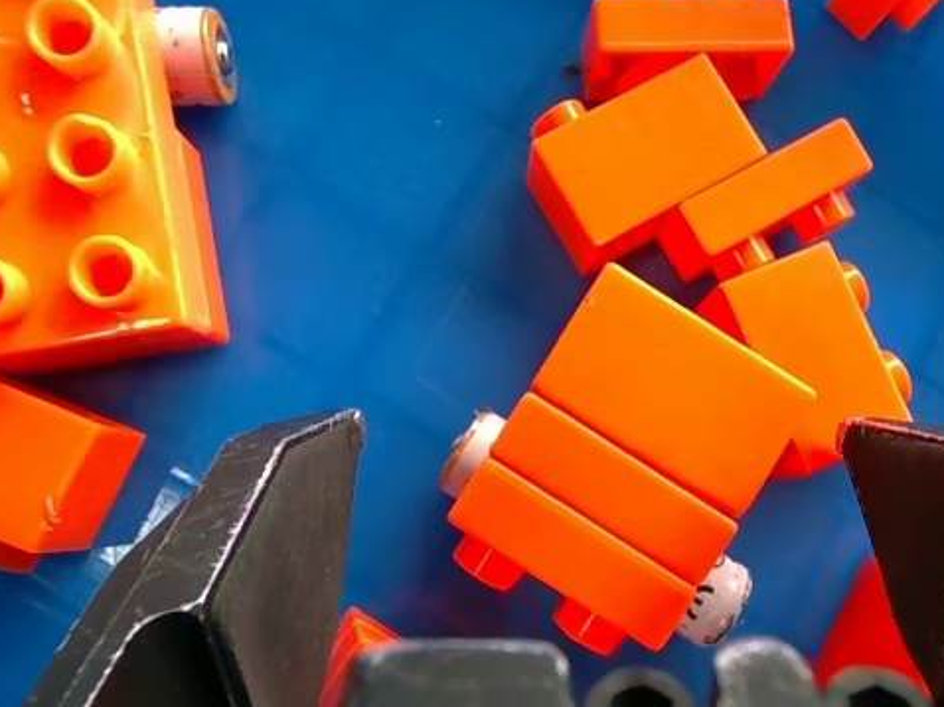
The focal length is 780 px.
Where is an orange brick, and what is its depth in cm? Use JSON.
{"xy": [652, 378], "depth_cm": 10.4}
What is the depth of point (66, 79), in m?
0.106
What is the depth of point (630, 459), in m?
0.103
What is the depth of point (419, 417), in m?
0.127
